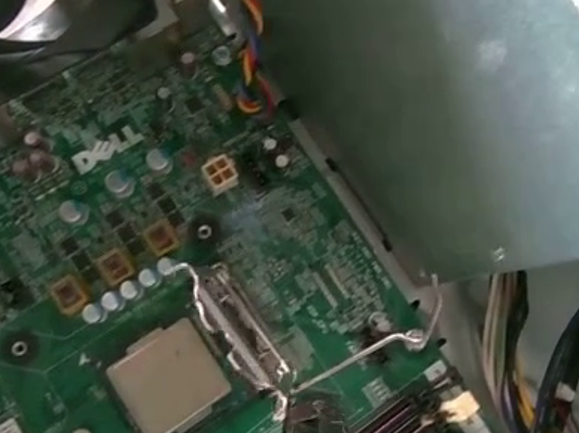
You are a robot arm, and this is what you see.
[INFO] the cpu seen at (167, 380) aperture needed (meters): 0.03
